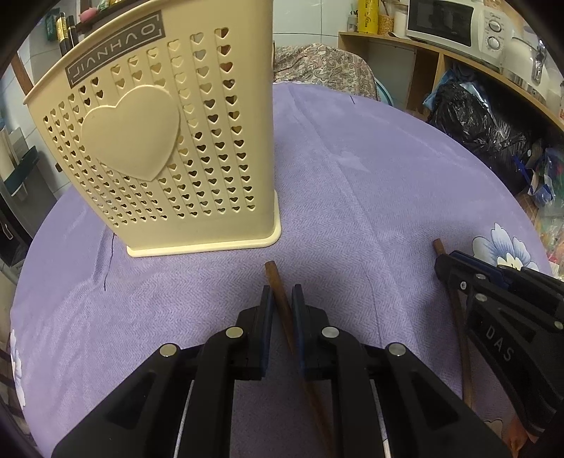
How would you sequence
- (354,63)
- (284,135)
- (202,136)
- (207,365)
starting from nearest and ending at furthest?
(207,365) → (202,136) → (284,135) → (354,63)

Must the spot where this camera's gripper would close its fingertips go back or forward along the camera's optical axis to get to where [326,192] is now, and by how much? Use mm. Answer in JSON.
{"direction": "forward", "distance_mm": 51}

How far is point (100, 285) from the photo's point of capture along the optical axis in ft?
0.424

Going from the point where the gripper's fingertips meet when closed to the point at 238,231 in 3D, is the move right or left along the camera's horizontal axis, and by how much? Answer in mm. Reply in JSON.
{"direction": "left", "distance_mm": 29}

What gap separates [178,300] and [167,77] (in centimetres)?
12.6

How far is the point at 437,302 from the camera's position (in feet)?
0.383

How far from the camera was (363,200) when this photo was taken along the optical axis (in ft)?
0.573

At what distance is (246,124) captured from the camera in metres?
0.081

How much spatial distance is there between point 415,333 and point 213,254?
0.147 m

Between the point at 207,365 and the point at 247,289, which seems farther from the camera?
the point at 247,289

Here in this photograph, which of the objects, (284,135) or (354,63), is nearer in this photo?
(284,135)

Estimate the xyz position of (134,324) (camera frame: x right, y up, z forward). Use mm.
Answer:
(-101, -60, 114)

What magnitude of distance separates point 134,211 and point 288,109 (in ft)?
0.904

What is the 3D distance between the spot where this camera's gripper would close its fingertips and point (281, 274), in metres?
0.013

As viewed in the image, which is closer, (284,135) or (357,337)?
(357,337)

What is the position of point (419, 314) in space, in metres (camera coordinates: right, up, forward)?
(0.089, -0.051, 0.114)

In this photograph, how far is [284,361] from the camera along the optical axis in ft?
0.343

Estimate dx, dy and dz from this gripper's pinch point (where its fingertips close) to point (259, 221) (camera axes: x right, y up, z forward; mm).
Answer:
(-14, 44, 4)

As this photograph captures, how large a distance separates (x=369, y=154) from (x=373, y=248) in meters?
0.129

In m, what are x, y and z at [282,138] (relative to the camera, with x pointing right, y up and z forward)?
(0.000, 0.117, 0.240)

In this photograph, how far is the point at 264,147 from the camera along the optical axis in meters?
0.094

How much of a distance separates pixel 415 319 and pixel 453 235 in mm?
95

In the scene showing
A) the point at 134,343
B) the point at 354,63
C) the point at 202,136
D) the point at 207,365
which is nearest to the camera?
the point at 207,365

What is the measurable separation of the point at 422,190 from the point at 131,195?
24.5 centimetres

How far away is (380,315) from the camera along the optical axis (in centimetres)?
11.7

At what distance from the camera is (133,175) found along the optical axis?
0.090 metres

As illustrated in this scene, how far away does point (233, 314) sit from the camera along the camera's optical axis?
122 millimetres
